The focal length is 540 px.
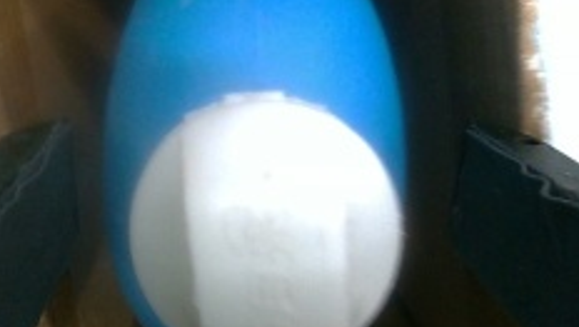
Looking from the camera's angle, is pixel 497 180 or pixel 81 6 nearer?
pixel 497 180

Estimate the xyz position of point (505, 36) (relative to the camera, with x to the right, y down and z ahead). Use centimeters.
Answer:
(3.7, -2.2, 9.8)

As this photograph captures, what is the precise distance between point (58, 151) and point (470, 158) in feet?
0.22

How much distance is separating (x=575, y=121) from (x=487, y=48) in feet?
0.62

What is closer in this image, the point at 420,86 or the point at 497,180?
the point at 497,180

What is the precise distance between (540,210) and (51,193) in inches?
2.76

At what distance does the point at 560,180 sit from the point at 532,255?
11 mm

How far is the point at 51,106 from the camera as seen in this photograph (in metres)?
0.12

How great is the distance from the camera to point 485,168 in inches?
3.44

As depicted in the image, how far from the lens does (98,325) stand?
0.12 m

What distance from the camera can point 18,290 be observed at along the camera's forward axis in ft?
0.23

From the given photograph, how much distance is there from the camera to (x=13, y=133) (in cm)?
8.3

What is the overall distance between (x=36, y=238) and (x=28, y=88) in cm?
4.3

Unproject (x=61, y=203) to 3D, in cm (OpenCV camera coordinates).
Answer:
(-3.7, 0.7, 8.6)

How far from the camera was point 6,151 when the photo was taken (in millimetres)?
78

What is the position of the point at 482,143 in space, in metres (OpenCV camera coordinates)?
(0.029, -0.003, 0.087)

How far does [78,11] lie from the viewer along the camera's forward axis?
0.495 feet

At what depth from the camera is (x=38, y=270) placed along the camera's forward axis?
3.05 inches

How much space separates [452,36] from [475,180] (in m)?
0.04

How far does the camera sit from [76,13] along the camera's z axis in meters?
0.15
